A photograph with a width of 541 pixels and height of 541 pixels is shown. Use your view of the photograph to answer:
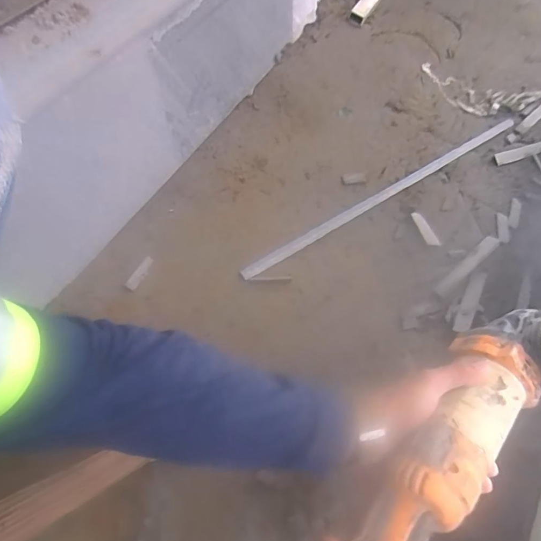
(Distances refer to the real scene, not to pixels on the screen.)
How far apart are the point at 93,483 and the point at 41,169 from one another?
0.44 m

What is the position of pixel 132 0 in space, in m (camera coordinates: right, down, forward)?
(-0.260, -0.505, 0.719)

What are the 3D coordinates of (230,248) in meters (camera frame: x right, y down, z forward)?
(-0.072, -0.040, 0.699)

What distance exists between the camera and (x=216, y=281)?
650 mm

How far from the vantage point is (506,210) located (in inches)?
31.69

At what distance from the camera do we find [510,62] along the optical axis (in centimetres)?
109.1

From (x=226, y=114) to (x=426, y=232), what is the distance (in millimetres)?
460

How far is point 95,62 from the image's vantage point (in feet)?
2.09

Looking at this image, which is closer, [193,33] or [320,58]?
[193,33]

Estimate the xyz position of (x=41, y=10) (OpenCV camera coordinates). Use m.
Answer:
(-0.354, -0.401, 0.579)

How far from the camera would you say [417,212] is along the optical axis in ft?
2.63

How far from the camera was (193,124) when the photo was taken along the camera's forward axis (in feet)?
2.51

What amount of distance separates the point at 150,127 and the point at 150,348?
0.53 metres

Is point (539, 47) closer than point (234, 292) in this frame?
No

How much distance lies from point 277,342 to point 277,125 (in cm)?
49.9

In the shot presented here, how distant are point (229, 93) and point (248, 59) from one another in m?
0.13

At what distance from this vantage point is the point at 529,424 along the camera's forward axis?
0.52m

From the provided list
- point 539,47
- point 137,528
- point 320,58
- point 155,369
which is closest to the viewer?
point 155,369

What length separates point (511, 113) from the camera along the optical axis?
98.2cm

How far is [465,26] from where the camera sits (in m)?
1.19

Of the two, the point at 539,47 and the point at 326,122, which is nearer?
the point at 326,122

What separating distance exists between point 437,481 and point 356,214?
0.51 m

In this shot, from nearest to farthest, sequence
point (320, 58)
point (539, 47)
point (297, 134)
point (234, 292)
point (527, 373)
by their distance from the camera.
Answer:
1. point (527, 373)
2. point (234, 292)
3. point (297, 134)
4. point (320, 58)
5. point (539, 47)
